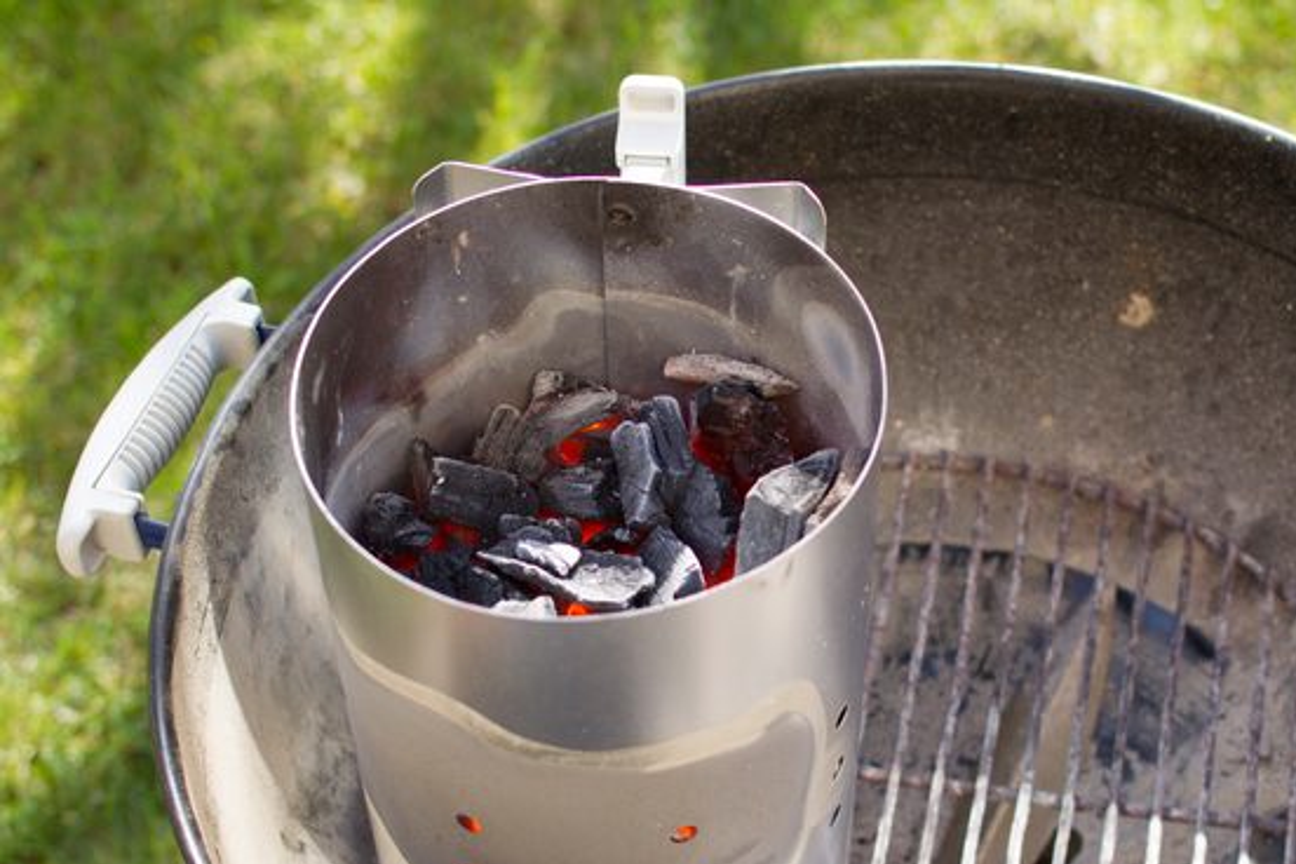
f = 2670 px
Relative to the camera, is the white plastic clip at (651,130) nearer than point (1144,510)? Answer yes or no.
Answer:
yes
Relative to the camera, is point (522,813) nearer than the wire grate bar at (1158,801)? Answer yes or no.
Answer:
yes
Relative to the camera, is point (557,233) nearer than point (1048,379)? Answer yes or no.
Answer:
yes
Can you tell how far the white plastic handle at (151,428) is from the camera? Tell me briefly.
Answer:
The camera is separated from the white plastic handle at (151,428) by 100 centimeters.
